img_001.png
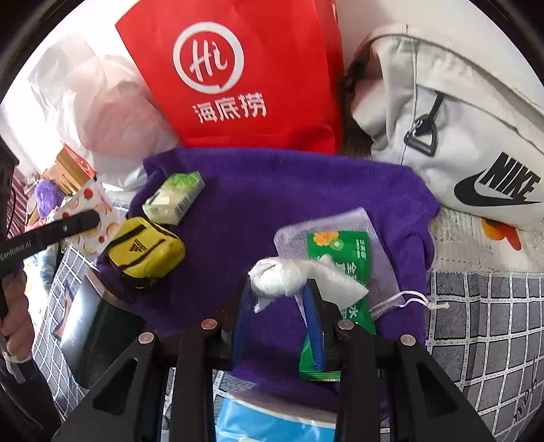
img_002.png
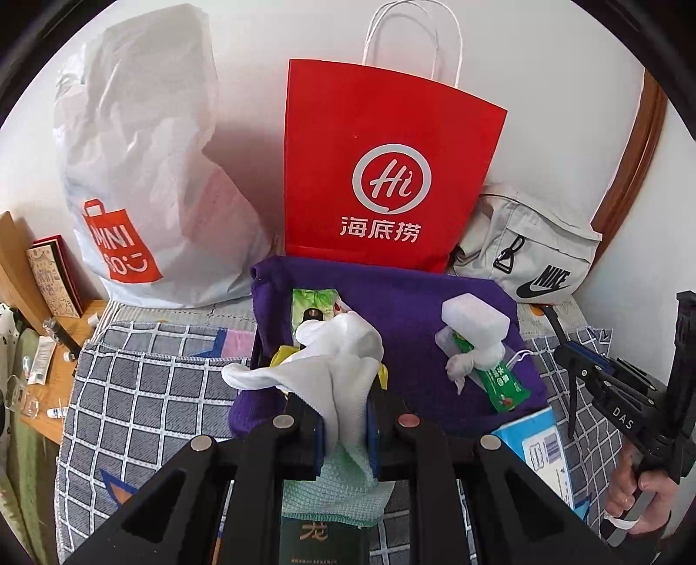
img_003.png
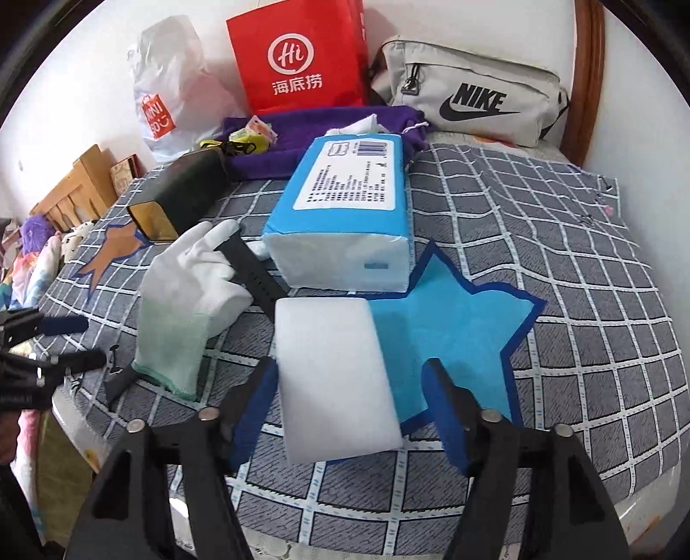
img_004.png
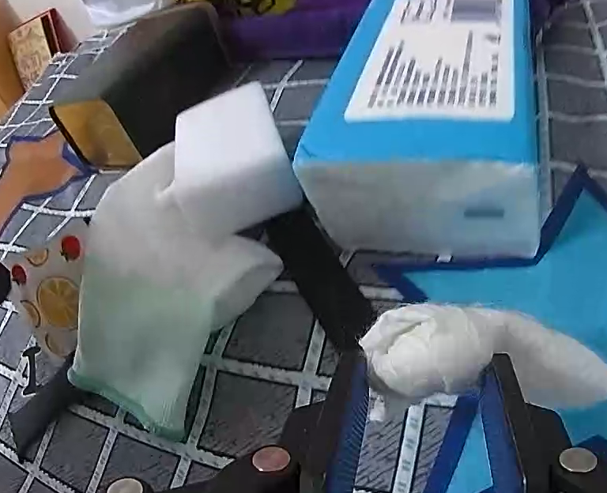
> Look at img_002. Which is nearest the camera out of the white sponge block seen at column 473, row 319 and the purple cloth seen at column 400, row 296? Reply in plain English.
The white sponge block is nearer.
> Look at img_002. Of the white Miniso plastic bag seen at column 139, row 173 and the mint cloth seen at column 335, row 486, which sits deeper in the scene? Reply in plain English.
The white Miniso plastic bag is farther.
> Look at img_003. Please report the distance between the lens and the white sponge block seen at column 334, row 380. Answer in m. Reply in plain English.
Approximately 0.114 m.
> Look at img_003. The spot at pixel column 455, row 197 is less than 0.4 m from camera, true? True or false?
True.
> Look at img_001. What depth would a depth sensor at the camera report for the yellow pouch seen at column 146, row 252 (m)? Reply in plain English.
0.182 m or so.
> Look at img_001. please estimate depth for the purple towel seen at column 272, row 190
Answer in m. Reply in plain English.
That's 0.228 m.
